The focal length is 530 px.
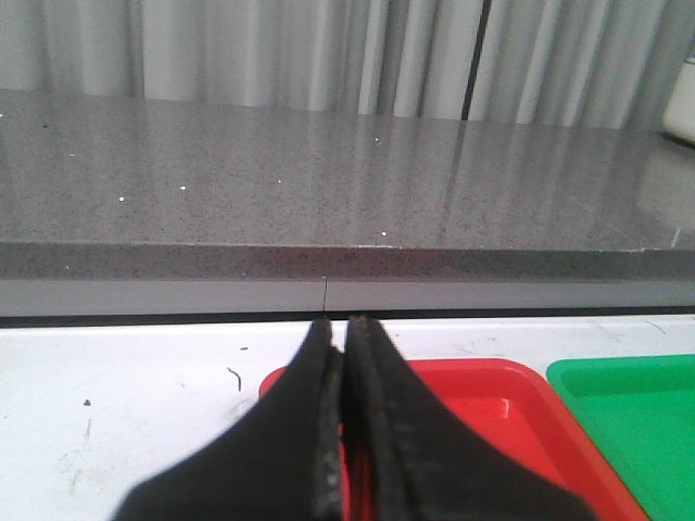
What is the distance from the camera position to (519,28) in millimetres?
1105

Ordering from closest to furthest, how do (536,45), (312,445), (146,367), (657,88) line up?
(312,445) → (146,367) → (536,45) → (657,88)

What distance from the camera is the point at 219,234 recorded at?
56.1cm

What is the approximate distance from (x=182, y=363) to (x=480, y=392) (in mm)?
286

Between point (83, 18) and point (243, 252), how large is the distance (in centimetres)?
68.4

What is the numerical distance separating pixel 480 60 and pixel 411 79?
159 mm

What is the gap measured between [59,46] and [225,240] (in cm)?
71.4

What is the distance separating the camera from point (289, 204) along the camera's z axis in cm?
65.3

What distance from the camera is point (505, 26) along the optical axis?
1.09m

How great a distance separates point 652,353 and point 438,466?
25.47 inches

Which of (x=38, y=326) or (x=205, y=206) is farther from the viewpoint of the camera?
(x=205, y=206)

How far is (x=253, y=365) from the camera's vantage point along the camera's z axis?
1.719 feet

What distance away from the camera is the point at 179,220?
58.1cm

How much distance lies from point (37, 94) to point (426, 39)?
2.443 ft

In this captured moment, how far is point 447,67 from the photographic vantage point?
1081mm

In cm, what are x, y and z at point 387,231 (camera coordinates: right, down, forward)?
(4.4, -0.5, 61.1)

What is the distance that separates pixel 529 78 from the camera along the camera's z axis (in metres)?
1.15

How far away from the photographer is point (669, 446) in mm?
472

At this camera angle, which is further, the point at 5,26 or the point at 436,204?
the point at 5,26

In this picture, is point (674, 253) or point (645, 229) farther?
point (645, 229)

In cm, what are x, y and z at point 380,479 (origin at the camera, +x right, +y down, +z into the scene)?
(0.4, 3.3, 7.3)

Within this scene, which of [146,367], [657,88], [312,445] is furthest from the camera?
[657,88]

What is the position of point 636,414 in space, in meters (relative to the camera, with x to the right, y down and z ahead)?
(0.272, 0.168, 0.508)
